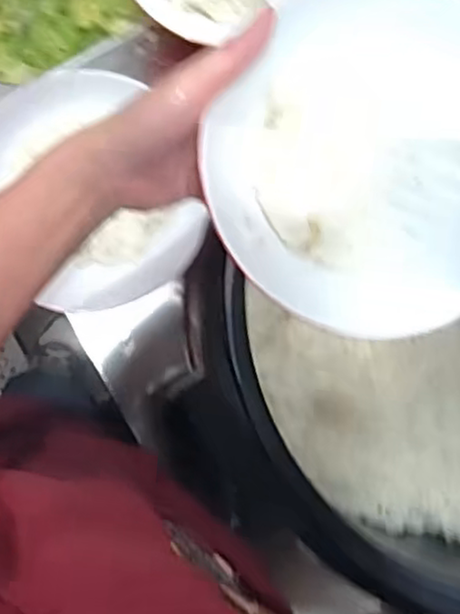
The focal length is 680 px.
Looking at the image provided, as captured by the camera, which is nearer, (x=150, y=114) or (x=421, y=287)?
(x=150, y=114)

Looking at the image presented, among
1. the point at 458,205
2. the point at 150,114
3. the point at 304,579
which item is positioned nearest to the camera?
the point at 150,114

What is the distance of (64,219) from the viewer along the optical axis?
1.167 feet

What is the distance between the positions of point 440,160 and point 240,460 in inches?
10.10

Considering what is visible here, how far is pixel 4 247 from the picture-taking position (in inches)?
13.45

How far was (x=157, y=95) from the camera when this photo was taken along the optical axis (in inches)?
13.53

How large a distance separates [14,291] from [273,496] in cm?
26.0

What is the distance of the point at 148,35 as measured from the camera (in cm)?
63.1

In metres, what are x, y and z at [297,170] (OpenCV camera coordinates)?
(0.037, -0.080, 0.393)

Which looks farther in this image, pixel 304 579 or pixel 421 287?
pixel 304 579

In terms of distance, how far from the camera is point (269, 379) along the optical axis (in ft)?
2.114

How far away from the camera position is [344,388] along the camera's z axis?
67.0 cm

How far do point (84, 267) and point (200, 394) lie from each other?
14.3 centimetres

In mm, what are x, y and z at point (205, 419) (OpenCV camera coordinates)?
(-22, 81, 531)

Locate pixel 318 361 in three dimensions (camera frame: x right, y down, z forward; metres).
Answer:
(0.077, 0.045, 0.660)

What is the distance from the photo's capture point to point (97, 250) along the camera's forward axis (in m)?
0.545

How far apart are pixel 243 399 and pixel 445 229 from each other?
19.8cm

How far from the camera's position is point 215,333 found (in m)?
0.526

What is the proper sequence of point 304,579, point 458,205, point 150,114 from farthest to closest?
1. point 304,579
2. point 458,205
3. point 150,114

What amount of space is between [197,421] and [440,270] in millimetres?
221

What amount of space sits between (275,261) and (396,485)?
0.363 meters

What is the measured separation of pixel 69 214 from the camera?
0.356m
